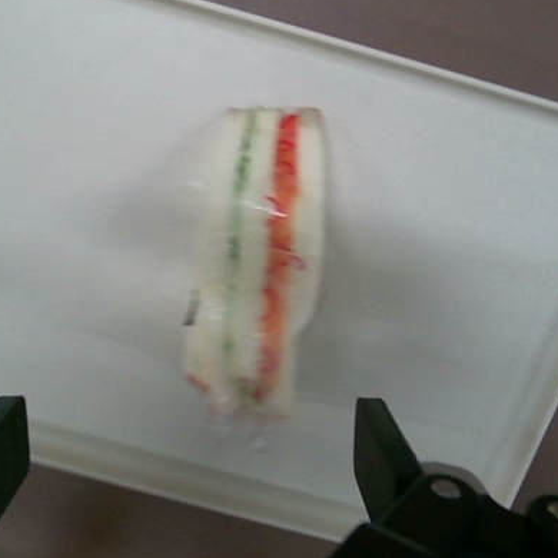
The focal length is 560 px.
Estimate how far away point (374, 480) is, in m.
0.12
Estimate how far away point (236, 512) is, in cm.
32.9
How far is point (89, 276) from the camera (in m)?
0.30
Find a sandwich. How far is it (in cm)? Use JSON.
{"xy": [255, 263], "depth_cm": 25.4}
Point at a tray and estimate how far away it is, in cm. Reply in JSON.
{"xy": [20, 163], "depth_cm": 28.9}
